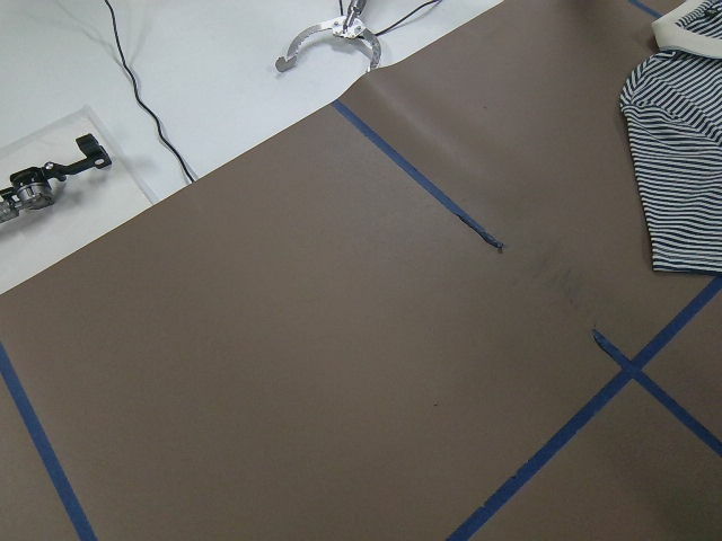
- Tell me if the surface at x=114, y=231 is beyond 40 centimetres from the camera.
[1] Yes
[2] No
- [1]
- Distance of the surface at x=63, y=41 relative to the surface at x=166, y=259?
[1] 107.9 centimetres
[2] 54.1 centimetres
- [2]
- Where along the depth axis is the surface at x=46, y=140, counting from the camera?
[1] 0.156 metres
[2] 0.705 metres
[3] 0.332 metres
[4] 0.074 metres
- [2]
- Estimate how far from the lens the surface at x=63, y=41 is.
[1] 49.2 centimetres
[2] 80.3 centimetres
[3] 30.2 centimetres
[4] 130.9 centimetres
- [2]
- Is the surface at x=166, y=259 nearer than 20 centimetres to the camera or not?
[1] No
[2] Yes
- [1]
